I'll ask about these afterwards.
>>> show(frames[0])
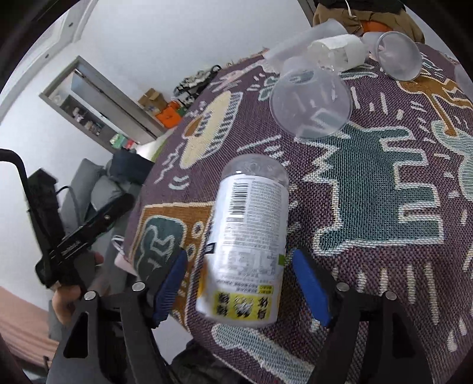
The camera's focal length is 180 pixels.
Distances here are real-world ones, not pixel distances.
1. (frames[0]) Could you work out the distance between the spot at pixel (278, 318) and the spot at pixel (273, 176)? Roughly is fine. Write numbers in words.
one hundred fifteen millimetres
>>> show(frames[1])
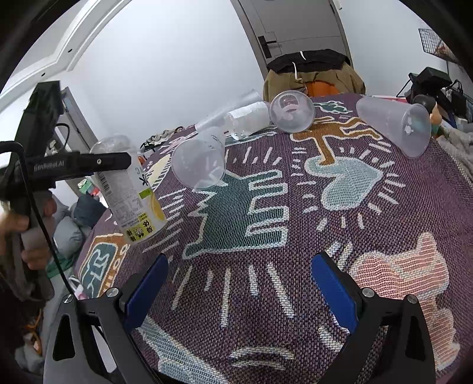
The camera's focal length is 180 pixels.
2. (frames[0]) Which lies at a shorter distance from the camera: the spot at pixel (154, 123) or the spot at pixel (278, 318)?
the spot at pixel (278, 318)
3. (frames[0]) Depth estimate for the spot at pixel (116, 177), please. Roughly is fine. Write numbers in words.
one thousand three hundred twenty-one millimetres
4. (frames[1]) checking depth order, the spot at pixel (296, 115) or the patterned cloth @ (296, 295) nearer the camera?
the patterned cloth @ (296, 295)
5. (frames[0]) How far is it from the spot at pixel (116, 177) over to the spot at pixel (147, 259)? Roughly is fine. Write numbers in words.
one thousand four hundred fifty millimetres
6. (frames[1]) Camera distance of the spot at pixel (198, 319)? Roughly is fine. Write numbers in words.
one hundred forty-four millimetres
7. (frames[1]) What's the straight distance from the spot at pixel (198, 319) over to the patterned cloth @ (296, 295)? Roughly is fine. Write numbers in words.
ninety-two millimetres
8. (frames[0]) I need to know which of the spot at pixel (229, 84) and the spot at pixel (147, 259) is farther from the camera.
the spot at pixel (229, 84)
